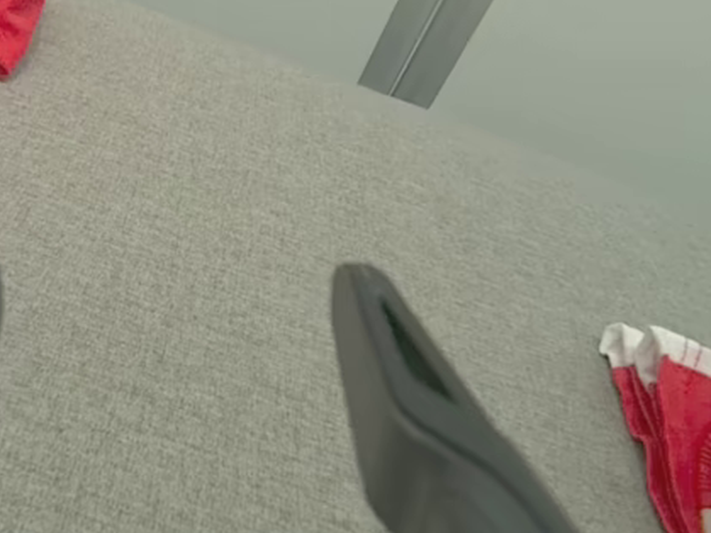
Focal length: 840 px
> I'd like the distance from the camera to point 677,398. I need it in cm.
29.4 cm
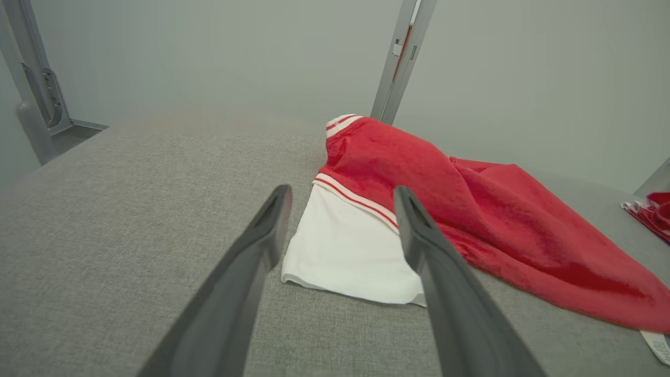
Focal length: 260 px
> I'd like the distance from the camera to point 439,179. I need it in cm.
23.6 cm
